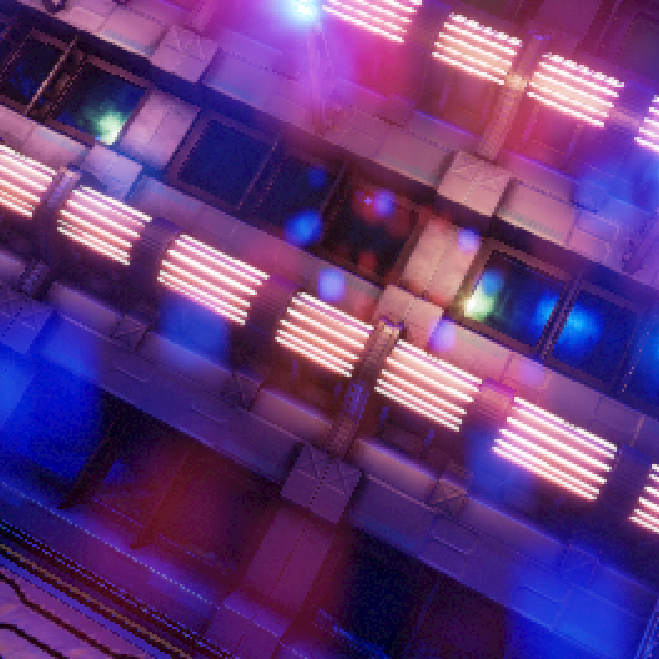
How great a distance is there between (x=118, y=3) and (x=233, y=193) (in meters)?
3.65

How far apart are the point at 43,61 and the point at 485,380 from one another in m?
9.32

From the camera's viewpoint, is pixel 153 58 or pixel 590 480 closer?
pixel 590 480

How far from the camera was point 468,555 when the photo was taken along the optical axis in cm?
1052

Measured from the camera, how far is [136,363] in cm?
1169

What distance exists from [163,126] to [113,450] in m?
5.05

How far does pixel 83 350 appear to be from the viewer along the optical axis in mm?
11843

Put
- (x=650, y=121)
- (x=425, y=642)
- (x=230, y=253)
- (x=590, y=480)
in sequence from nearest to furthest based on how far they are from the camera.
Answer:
(x=590, y=480), (x=650, y=121), (x=425, y=642), (x=230, y=253)

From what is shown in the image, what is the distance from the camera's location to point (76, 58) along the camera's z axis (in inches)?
527

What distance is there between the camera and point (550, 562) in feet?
33.9

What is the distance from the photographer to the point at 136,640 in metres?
10.4

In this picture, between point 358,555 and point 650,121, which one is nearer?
point 650,121

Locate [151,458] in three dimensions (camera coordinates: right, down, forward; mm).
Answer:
(-2506, 1802, 12135)

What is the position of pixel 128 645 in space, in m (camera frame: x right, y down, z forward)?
(-2.31, 3.69, 10.16)

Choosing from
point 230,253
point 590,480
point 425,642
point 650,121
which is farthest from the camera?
point 230,253

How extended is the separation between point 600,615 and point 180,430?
237 inches

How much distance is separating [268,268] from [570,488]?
514 cm

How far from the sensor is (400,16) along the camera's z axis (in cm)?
1125

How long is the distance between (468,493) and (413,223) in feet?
13.6

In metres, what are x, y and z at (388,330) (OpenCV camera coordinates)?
(0.81, -0.02, 10.36)

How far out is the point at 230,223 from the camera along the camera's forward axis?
11.9 metres

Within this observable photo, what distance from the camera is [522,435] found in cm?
988

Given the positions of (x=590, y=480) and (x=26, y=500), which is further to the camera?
(x=26, y=500)
